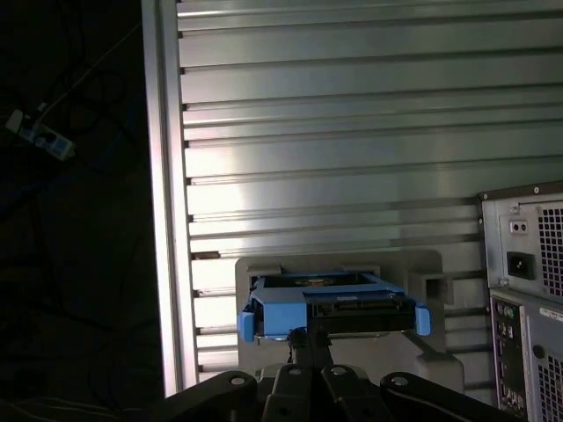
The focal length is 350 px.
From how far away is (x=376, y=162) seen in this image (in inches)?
14.60

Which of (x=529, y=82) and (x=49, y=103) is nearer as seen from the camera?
(x=529, y=82)

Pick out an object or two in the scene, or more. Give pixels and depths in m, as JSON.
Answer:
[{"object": "disk", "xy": [333, 303], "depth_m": 0.215}]

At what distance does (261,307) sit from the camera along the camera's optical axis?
0.21 metres

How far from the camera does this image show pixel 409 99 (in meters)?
0.37

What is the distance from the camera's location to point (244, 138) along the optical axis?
371 mm

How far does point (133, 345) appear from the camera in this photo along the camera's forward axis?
45.81 inches

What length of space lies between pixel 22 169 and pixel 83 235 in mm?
292

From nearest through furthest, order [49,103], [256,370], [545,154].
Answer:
1. [256,370]
2. [545,154]
3. [49,103]

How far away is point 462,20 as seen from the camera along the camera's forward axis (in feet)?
1.23

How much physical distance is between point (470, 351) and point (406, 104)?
27.4cm

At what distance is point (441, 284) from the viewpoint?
1.091 feet

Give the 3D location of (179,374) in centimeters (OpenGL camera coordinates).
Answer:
(-10.7, -16.8, -36.5)

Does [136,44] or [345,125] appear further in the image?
[136,44]

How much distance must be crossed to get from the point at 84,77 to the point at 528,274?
1.34 meters

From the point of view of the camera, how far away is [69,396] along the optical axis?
116.3 centimetres

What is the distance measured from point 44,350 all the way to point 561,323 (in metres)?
1.40

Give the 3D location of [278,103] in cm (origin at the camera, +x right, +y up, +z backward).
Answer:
(-0.3, 12.0, -37.1)
